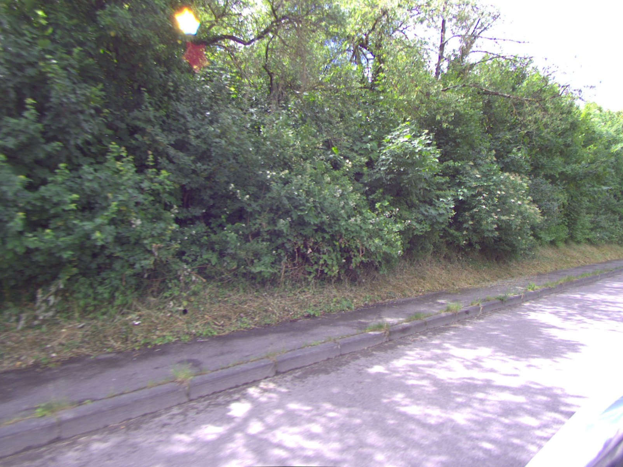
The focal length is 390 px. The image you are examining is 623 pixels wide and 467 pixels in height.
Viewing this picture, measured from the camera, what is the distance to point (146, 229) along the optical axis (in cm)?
484

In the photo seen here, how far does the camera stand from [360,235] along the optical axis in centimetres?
750

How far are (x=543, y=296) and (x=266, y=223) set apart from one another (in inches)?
273

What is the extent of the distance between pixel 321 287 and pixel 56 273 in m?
4.31

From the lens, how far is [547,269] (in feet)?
46.7

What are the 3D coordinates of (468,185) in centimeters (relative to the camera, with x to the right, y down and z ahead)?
(428, -126, 1077)

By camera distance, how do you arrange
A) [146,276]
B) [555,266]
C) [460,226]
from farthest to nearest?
[555,266]
[460,226]
[146,276]

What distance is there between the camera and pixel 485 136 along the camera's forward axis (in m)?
14.0

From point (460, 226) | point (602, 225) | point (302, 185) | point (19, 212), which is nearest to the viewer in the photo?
point (19, 212)

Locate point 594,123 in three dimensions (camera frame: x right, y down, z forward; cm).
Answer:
(1630, -611, 2299)

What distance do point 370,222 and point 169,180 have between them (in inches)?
161

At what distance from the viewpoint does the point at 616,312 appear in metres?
7.57

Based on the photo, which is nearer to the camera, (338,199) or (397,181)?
(338,199)

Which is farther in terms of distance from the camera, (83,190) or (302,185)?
(302,185)

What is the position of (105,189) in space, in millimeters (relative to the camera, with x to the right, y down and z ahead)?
(-2343, -478, 4294)

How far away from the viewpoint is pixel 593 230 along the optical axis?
2246 cm

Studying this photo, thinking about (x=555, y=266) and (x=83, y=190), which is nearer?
(x=83, y=190)

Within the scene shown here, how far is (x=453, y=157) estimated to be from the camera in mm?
10951

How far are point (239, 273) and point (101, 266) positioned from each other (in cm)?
212

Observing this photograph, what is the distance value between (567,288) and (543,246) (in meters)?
7.50

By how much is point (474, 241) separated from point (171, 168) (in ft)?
35.5

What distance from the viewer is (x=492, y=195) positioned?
11530 mm

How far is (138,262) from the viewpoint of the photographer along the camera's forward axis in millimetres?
4671
